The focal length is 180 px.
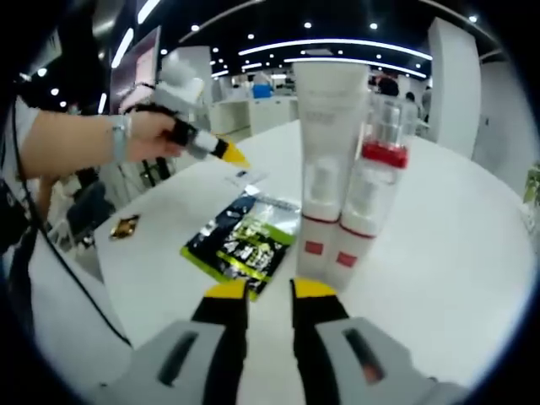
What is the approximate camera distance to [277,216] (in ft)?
0.842

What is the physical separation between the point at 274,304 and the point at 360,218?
117 millimetres

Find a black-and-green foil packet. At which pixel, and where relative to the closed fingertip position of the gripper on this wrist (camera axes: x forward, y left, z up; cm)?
(240, 242), offset (9.2, 4.9, 0.2)

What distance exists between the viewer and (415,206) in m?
0.247

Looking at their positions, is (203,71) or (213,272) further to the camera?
(203,71)

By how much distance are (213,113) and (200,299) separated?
3567mm

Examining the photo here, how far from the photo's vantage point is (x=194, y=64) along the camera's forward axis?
9.337ft

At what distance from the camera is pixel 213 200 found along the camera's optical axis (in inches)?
11.78

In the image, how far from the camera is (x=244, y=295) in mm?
88

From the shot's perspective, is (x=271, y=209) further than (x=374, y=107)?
Yes

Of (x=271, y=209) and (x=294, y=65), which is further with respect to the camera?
(x=271, y=209)

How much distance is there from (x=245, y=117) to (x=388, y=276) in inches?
150.46

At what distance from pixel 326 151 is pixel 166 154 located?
0.247m

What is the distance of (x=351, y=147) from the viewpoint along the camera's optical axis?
11.9 centimetres

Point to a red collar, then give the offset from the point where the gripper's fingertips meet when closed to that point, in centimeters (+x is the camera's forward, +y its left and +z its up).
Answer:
[386, 154], offset (-3.0, -6.7, 8.6)

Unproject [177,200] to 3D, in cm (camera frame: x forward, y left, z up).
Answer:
(30.7, 17.8, 0.1)

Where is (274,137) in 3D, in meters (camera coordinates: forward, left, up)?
(0.575, -0.015, 0.214)

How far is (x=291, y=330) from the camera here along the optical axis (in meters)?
0.129

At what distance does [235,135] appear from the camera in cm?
321.2
